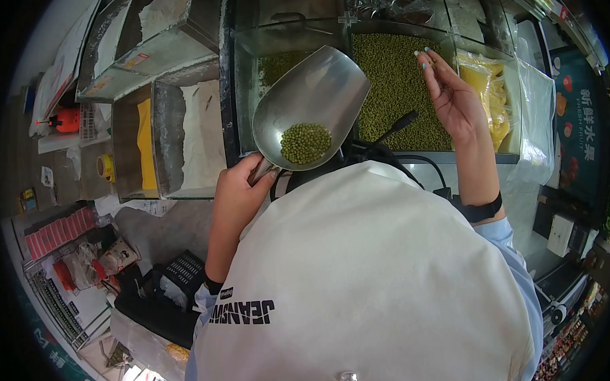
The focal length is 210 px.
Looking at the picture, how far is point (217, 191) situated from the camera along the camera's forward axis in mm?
263

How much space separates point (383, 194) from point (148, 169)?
96.5 cm

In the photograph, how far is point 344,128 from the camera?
26.8 cm

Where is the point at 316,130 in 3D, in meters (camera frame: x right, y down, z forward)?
(0.017, -0.087, 0.291)

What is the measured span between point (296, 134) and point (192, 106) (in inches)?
24.63

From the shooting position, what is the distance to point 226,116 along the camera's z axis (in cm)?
45.3

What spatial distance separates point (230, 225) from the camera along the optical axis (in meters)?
0.248

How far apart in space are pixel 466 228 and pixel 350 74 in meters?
0.226

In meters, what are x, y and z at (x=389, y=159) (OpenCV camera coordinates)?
(0.125, -0.045, 0.290)

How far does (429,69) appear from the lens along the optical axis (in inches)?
7.86

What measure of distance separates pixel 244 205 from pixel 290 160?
0.096 m

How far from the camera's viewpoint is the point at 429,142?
18.37 inches

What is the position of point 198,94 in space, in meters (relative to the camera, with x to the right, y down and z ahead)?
(-0.419, -0.365, 0.670)

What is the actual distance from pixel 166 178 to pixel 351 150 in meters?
0.617

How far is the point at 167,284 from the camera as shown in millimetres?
1246

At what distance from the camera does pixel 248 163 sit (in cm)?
25.8

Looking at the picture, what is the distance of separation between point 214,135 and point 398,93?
0.617m

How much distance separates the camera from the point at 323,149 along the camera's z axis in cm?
29.2
